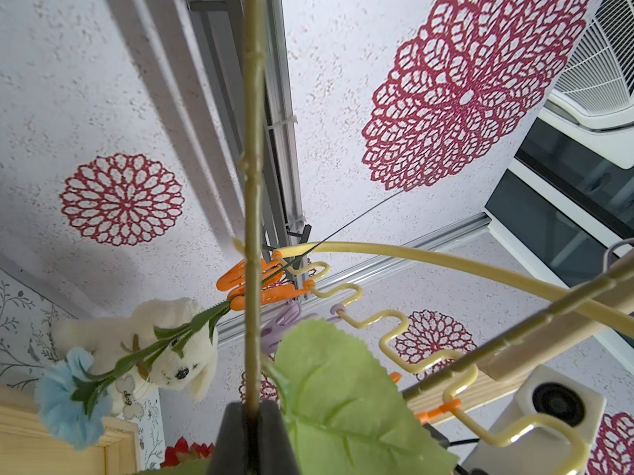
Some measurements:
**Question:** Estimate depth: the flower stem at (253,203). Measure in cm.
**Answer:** Somewhere near 6.1 cm.

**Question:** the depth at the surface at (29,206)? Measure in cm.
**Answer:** 34.8 cm.

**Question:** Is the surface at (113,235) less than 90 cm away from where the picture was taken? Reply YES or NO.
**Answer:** YES

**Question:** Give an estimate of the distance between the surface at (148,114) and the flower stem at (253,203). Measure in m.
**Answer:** Around 0.380 m, point to point.

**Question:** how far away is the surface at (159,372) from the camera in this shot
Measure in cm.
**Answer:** It's about 37.5 cm away.

